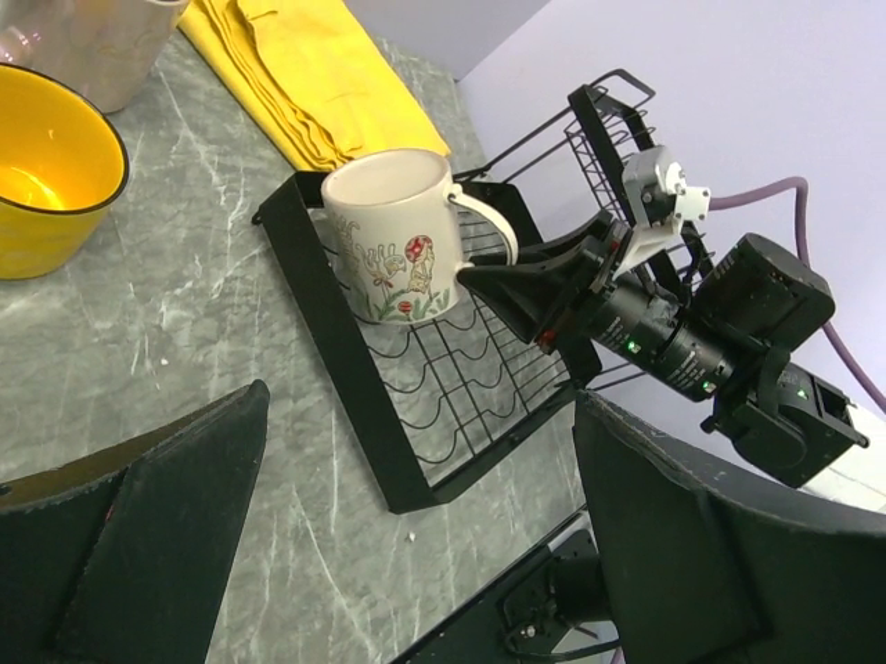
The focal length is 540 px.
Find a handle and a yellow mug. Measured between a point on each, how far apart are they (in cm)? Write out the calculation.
Handle: pixel (457, 197), depth ≈ 40.3 cm
Yellow mug: pixel (62, 152), depth ≈ 32.0 cm
Difference in the image plane ≈ 23.8 cm
Depth difference = 40.3 − 32.0 = 8.3 cm
Straight-line distance = √(difference in the image plane² + depth difference²) = √(23.8² + 8.3²) = 25.2 cm
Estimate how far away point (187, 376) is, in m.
0.373
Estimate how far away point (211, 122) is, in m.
0.475
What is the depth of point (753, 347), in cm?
36.1
